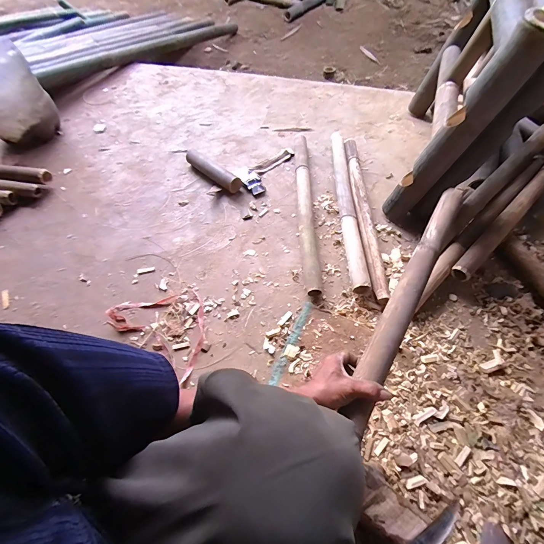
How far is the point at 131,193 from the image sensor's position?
1006mm

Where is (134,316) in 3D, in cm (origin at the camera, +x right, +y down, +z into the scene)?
(-35.3, 11.5, 76.2)

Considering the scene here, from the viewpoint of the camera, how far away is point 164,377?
350mm

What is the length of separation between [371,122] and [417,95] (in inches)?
7.28

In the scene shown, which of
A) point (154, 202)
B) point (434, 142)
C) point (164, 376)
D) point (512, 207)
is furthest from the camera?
point (154, 202)

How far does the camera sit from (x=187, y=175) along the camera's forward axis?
104.8 cm

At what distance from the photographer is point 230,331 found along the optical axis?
2.384 ft

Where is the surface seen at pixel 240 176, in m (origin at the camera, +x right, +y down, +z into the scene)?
(-0.107, -0.321, 1.000)

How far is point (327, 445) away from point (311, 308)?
0.583 m

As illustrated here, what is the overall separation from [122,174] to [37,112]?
365 millimetres

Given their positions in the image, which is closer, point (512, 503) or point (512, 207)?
point (512, 503)

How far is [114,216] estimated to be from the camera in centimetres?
94.0

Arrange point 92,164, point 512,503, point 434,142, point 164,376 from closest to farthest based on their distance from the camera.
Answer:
1. point 164,376
2. point 512,503
3. point 434,142
4. point 92,164

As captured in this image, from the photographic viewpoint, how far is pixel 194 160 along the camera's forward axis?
1.030 meters

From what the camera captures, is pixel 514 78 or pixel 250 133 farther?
pixel 250 133

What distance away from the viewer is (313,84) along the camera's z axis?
133.5 centimetres

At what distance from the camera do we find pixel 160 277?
818 mm

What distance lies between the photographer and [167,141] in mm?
1148

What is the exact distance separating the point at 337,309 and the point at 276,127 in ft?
2.663

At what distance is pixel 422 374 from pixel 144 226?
860 mm

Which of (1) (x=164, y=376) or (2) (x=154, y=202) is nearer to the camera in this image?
(1) (x=164, y=376)

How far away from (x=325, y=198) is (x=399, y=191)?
0.223 metres

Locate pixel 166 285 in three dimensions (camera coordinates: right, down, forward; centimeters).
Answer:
(-28.5, 3.7, 80.5)
